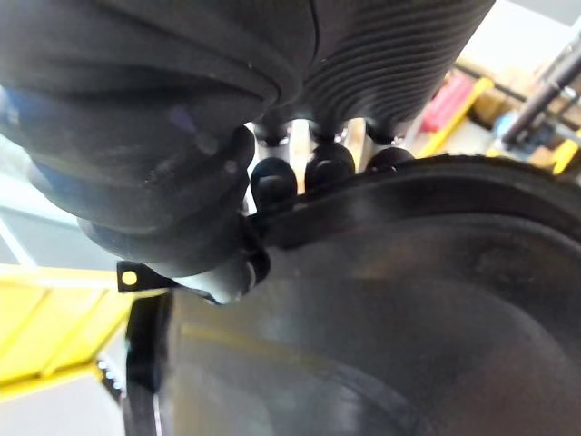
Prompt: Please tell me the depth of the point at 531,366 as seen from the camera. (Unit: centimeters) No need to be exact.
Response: 8 cm

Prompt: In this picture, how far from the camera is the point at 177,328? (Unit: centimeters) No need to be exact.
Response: 12 cm

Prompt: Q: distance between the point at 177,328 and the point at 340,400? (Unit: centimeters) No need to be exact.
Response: 7 cm

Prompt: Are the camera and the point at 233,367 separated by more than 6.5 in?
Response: No

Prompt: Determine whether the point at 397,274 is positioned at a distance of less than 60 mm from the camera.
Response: No

